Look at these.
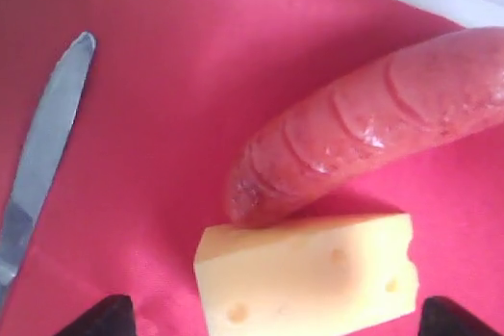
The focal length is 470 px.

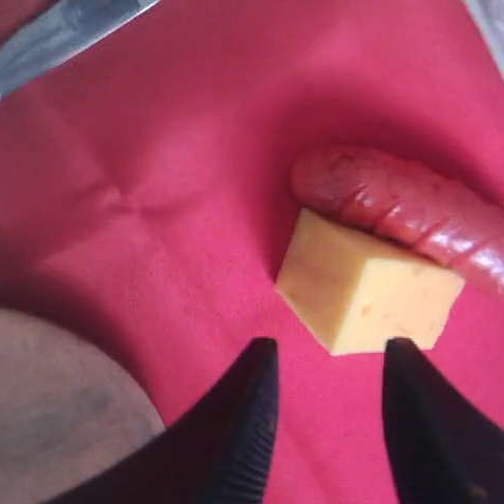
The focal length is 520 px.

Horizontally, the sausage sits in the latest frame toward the right.
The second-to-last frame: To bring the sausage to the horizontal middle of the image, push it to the left.
